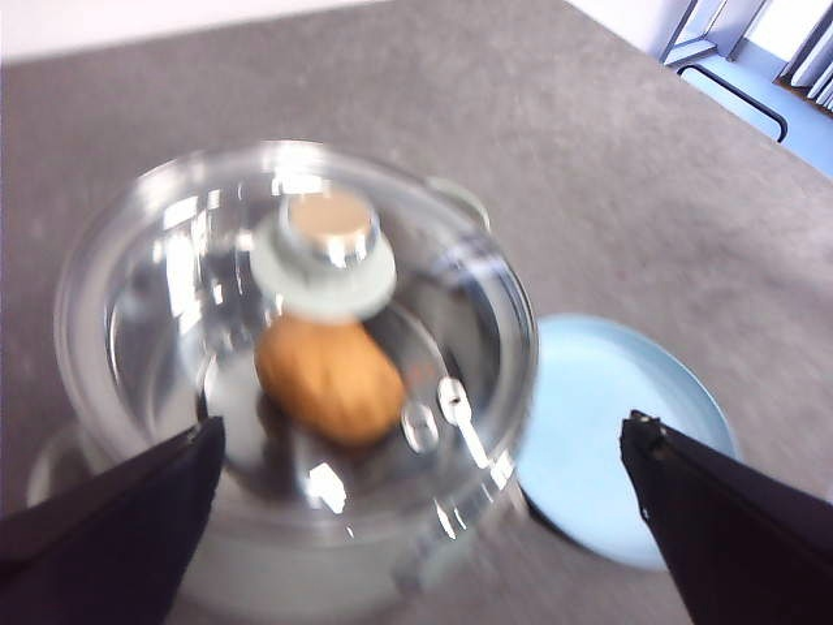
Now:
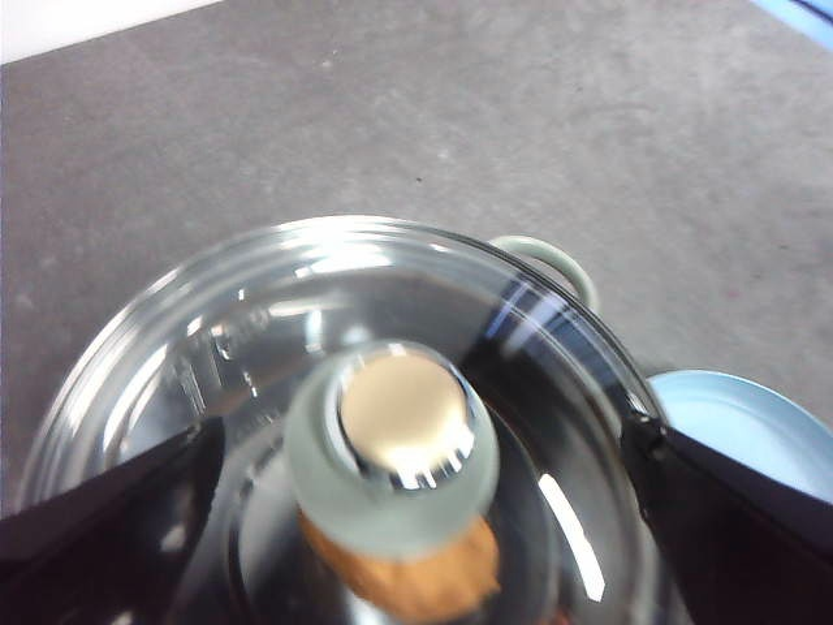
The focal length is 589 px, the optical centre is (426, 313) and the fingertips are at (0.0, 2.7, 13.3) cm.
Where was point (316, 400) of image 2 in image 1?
[275, 221]
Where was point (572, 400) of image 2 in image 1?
[460, 285]
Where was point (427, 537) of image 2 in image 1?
[337, 303]
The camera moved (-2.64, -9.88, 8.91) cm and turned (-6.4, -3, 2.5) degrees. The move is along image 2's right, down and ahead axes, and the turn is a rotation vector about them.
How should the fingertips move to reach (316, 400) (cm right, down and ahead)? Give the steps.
Match in image 1: (275, 221)
Lens distortion: small
Corrected for the turn = (275, 221) rotated by (6.4, 3, -2.5) degrees = (299, 160)
Parallax in y = 160 - 400 = -240 px
Pixels from centre = 160 - 313 = -153 px
Depth = (focal length · move down - pixels from centre · move ahead) / parallax = (589 · (-9.88) - (-153) · 8.91) / (-240) = (-5819.32 - (-1363.23)) / (-240) = -4456.09 / (-240) = 18.6 cm
Right of the camera = (x - centre x) · depth / focal length = (316 - 426) · 18.6 / 589 = -3.5 cm
Down from the camera = (y - centre y) · depth / focal length = (400 - 313) · 18.6 / 589 = 2.7 cm
From the fingertips = (right, down, depth) - fingertips = (-3.5, 2.7, 18.6) - (0.0, 2.7, 13.3) = (-3.5, 0.0, 5.3) cm
Between the fingers? no
